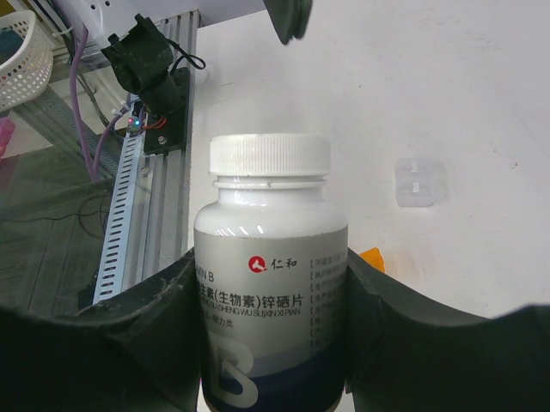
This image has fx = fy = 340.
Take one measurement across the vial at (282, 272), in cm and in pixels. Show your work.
Physical size ≈ 4.6 cm
Endpoints: (197, 272), (345, 272)
Size in the image = 345 - 197 = 148 px
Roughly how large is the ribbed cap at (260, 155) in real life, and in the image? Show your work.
Physical size ≈ 3.6 cm
Endpoints: (210, 155), (329, 155)
Size in the image = 329 - 210 = 119 px
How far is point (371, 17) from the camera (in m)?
0.591
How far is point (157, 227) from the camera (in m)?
0.458
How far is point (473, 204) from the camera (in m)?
0.375
